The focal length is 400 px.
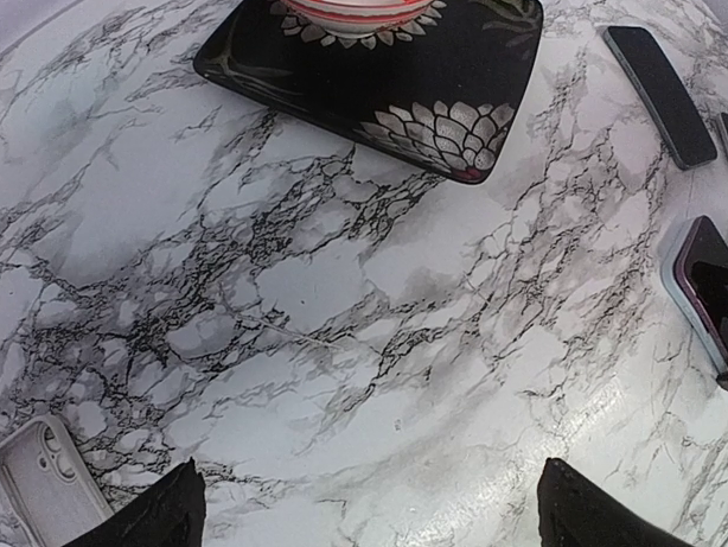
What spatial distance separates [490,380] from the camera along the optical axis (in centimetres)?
20.9

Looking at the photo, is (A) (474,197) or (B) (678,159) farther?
(B) (678,159)

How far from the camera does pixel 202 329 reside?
0.663ft

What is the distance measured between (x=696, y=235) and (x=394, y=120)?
24.1 cm

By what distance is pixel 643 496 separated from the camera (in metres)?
0.20

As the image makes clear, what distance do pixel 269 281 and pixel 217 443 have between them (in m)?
0.09

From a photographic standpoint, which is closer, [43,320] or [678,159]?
[43,320]

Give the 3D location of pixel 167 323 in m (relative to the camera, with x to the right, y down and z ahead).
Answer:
(-0.108, 0.027, 0.201)

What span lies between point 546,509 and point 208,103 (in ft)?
0.88

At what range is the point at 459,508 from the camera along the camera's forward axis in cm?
19.3

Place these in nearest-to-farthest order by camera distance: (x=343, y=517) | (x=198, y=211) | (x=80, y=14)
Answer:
1. (x=343, y=517)
2. (x=198, y=211)
3. (x=80, y=14)

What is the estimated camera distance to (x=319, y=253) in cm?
21.5

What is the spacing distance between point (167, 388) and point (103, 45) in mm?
264

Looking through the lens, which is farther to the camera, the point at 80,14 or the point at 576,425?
the point at 80,14

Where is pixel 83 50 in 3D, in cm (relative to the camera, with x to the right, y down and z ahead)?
(-22.4, -18.0, 23.2)

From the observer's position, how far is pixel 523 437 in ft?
0.67

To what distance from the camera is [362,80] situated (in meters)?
0.23

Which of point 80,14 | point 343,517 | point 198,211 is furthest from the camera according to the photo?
point 80,14

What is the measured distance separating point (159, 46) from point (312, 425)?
0.28 m

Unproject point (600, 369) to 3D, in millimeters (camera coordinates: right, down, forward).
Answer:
(148, 59, 216)

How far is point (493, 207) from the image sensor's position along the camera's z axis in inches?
9.04

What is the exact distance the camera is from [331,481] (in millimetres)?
192

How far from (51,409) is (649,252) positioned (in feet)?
1.34
